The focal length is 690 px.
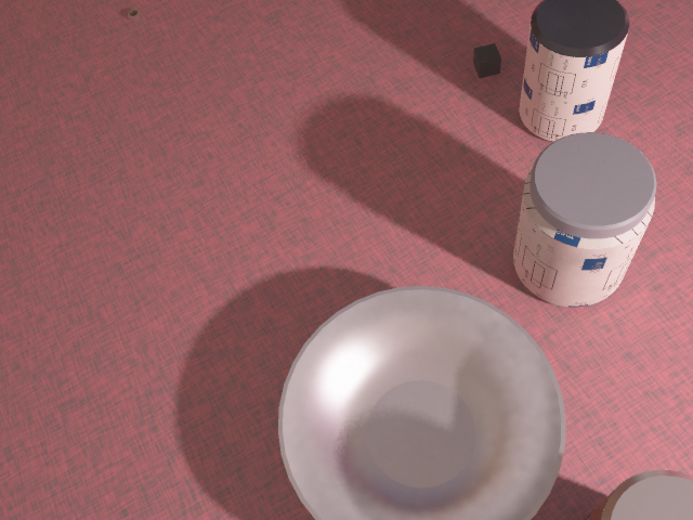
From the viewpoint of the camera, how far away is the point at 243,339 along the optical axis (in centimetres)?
56.2

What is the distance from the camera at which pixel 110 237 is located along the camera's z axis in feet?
2.07

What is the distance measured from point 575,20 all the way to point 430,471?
0.36 metres

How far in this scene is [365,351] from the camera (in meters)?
0.52

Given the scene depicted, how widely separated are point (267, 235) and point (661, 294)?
32.5 cm

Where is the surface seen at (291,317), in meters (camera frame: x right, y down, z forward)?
(-0.045, 0.048, 0.566)

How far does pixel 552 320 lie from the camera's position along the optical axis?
1.758ft

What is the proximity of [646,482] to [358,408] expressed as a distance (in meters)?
0.21

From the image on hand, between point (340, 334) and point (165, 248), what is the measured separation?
0.654 feet

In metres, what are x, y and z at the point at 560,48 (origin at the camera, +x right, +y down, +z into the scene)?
(0.162, -0.161, 0.528)

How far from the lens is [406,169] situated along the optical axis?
0.62 m

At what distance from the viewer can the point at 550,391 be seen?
46.3 centimetres

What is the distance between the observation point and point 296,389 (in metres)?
0.49

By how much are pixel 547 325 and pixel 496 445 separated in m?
0.11

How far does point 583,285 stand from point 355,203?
0.21 meters

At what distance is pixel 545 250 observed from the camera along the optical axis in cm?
48.3

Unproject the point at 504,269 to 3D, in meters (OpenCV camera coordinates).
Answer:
(0.128, 0.008, 0.563)

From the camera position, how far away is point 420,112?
65.5cm
